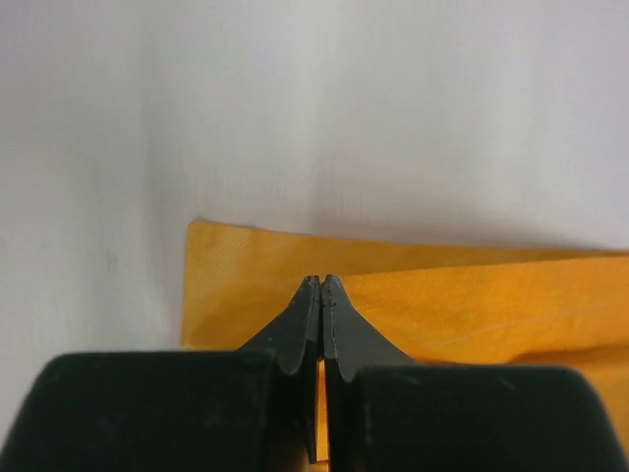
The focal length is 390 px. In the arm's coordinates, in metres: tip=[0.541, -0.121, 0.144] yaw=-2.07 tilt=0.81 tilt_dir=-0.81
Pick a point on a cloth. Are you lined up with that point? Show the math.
Cloth: at (450, 304)
Spot straight below the gripper: (271, 247)
Offset right in the image ≈ 0.112 m
Offset up in the image ≈ -0.038 m
Image right, in the arm's axes = (cos(yaw), sin(yaw)) = (cos(-2.07), sin(-2.07)) = (-0.479, -0.878)
Image up, in the arm's axes = (-sin(yaw), cos(yaw)) = (0.878, -0.479)
Move = offset right × image right + offset up × image up = 0.112 × (-0.479, -0.878) + (-0.038) × (0.878, -0.479) = (-0.087, -0.080) m
Target = tip + move = (0.541, -0.121) + (-0.087, -0.080) = (0.454, -0.201) m
Distance to move = √((-0.087)² + (-0.080)²) = 0.118 m
Lined up (within 0.02 m)? 0.118 ≥ 0.02, so no
